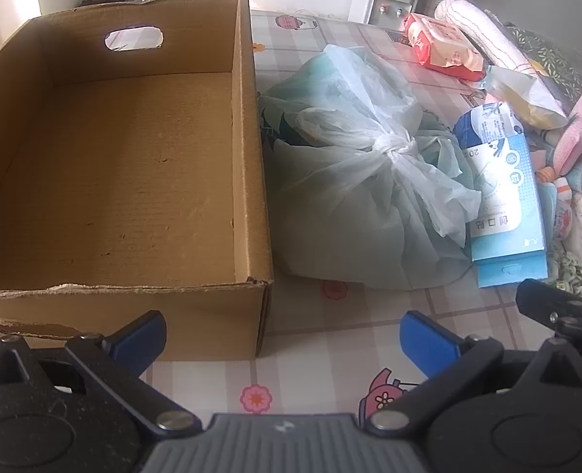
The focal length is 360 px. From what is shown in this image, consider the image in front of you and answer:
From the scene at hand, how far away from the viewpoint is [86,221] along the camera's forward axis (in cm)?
30.2

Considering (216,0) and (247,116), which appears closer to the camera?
(247,116)

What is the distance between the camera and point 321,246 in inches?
10.53

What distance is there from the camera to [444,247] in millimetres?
295

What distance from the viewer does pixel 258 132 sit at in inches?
8.85

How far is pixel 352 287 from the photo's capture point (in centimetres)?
30.0

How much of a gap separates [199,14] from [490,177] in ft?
1.252

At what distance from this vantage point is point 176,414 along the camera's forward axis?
61 mm

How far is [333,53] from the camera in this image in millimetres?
326

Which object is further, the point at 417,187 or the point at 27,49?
the point at 27,49

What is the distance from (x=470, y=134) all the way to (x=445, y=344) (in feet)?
1.161

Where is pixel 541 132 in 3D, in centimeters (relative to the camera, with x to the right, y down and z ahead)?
(31.1, -12.6, 35.8)

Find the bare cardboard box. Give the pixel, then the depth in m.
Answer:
(94, 169), 0.339 m

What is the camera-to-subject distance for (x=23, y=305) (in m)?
0.148

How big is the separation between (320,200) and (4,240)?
1.002 feet

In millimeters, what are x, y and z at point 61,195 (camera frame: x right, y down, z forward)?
(-233, -41, 315)

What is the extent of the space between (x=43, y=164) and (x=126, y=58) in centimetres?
18.2

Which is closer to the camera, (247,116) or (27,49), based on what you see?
(247,116)
